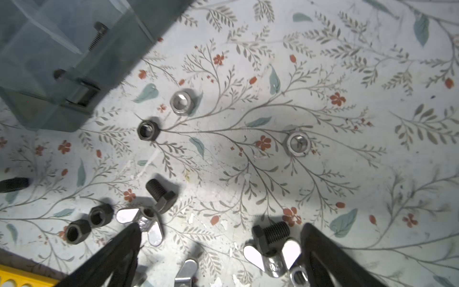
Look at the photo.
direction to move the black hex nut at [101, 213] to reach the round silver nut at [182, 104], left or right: right
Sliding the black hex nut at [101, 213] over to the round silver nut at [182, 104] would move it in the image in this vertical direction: up.
